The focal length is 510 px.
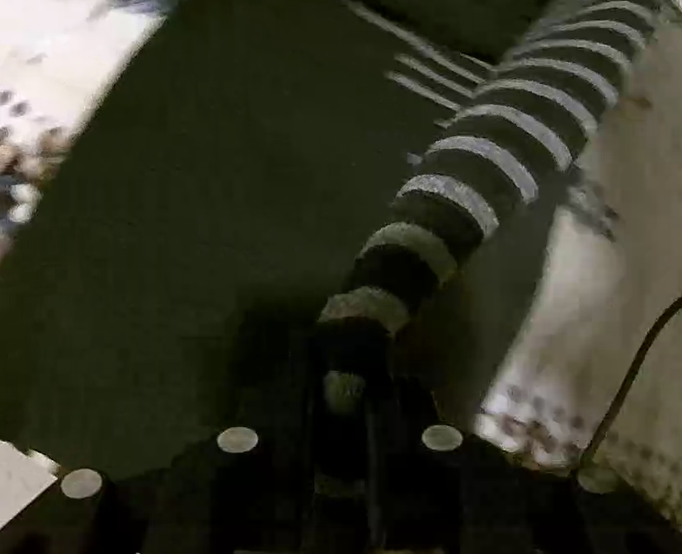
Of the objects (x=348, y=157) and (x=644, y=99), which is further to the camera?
(x=644, y=99)

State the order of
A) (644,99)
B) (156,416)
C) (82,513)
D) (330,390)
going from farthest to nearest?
(644,99) > (156,416) > (330,390) > (82,513)

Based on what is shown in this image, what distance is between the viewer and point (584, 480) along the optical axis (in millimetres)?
72

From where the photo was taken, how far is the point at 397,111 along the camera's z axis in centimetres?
29.4

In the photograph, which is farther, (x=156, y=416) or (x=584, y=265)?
(x=584, y=265)

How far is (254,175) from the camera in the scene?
0.26 metres

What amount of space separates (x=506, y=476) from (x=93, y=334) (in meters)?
0.21

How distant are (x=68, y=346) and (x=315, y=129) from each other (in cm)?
17.5

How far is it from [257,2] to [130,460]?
0.28 m

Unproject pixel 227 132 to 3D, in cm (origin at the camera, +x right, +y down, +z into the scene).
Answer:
(-6.2, -7.7, 26.2)

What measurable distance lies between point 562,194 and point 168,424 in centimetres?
28.0

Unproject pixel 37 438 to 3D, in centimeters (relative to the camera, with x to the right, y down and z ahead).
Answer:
(-14.8, 8.6, 21.2)

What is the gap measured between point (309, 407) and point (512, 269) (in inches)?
9.26

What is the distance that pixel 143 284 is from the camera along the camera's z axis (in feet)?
0.78

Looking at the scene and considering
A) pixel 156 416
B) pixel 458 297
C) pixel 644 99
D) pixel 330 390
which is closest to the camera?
pixel 330 390

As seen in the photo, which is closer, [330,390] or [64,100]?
[330,390]

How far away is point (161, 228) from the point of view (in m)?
0.24

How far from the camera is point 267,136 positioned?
267mm

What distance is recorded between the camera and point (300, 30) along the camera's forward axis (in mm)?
290

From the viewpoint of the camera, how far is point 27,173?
238 millimetres

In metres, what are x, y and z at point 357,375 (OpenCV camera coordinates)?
(0.003, 0.021, 0.105)

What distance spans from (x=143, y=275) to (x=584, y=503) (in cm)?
21.9

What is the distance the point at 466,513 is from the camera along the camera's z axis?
0.07 m
